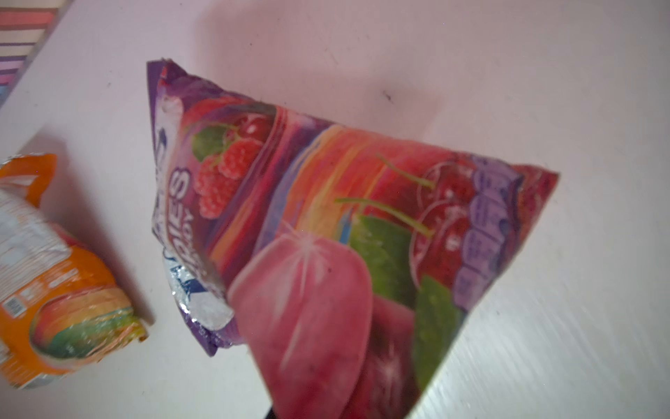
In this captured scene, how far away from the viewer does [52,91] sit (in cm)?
18.2

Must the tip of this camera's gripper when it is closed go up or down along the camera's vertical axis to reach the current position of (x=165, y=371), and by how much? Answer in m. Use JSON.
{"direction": "down", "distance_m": 0.068}

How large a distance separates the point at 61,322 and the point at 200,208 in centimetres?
18.1

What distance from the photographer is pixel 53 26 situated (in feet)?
0.578

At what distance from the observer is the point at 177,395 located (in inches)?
7.09

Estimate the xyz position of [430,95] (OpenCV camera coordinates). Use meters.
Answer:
(0.052, -0.050, 0.112)

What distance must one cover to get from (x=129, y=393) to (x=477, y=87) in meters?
0.316

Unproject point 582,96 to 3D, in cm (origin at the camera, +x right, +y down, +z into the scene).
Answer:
(10.7, -4.3, 9.6)

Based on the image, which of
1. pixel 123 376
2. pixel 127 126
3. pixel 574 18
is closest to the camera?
pixel 574 18

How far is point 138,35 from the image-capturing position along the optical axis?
0.152 meters

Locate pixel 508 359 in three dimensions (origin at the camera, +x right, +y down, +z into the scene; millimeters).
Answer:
(91, 69, 114)

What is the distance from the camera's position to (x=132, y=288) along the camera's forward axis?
18.1 centimetres

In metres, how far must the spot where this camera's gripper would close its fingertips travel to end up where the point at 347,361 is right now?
0.046

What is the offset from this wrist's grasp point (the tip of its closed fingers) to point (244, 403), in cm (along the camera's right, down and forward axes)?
(-5.2, 7.6, 6.8)

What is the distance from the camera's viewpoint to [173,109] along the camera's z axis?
84mm

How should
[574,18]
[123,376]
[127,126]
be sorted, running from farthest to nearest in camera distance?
[123,376]
[127,126]
[574,18]

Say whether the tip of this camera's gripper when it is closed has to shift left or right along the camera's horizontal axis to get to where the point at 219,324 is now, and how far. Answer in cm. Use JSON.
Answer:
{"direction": "left", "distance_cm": 4.5}

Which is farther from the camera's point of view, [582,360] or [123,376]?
[123,376]

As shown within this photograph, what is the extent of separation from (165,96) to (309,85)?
0.220 ft

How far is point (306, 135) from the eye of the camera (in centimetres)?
7.1

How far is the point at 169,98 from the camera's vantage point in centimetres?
8.7

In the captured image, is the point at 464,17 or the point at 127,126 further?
the point at 127,126

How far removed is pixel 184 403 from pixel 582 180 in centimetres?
27.5

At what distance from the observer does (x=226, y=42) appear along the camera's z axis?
0.440ft

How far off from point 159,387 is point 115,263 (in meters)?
0.097

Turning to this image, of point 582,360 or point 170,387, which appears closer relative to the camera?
point 582,360
